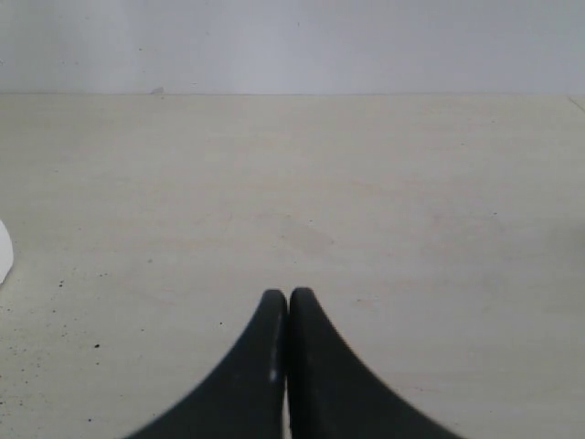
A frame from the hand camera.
1. For point 225,275 and point 476,199, which is farther from the camera?
point 476,199
2. farther from camera: the worktop located at 384,183 than point 497,309? Return a boolean.
true
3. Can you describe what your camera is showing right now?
I see a mostly empty, pale tabletop with a few small dark marks, a white rounded object partly in view at the left edge, a light wall behind, and the dark fingers of my gripper at the bottom.
4. For this image, determine the depth of point 263,113.
62.8cm
5. How far from the camera would you say point 239,308 is?
34.3cm
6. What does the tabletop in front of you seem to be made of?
Pale wood, or something wood-like
